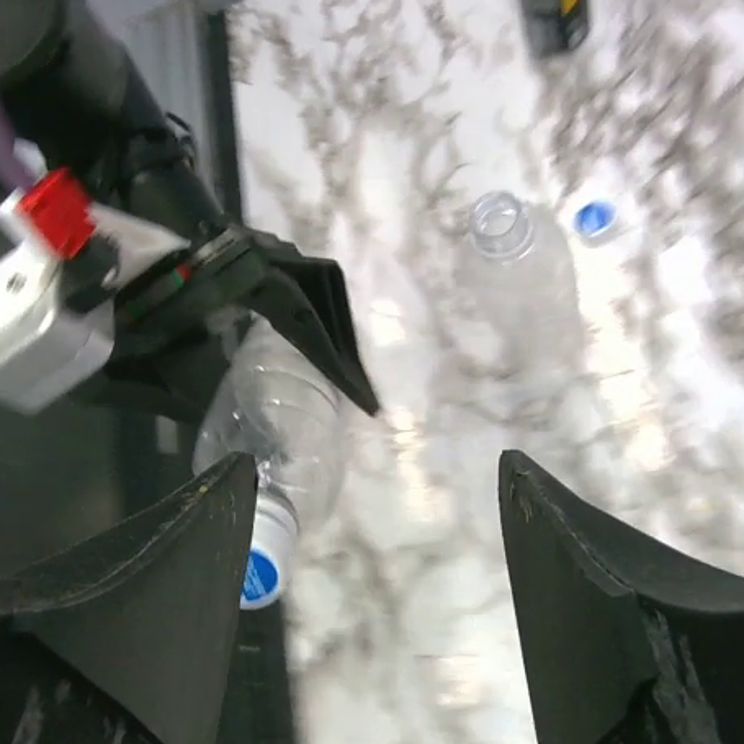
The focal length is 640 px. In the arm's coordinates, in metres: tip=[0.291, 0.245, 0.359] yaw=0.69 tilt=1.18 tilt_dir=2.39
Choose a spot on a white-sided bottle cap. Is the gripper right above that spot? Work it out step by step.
White-sided bottle cap: at (275, 530)
Going straight down, the gripper lands at: (531, 537)
Gap right in the image ≈ -0.060 m
Gap up in the image ≈ -0.009 m
Image right, in the arm's axes = (cos(yaw), sin(yaw)) = (cos(0.69), sin(0.69)) = (0.771, 0.637)
Image up, in the arm's axes = (-sin(yaw), cos(yaw)) = (-0.637, 0.771)
Move = gap right · image right + gap up · image up = -0.060 · (0.771, 0.637) + (-0.009) · (-0.637, 0.771) = (-0.041, -0.045) m
Goal = tip + move = (0.291, 0.245) + (-0.041, -0.045) = (0.250, 0.200) m
Length of the move = √((-0.041)² + (-0.045)²) = 0.061 m
Lined up (within 0.02 m)? 0.061 ≥ 0.02, so no
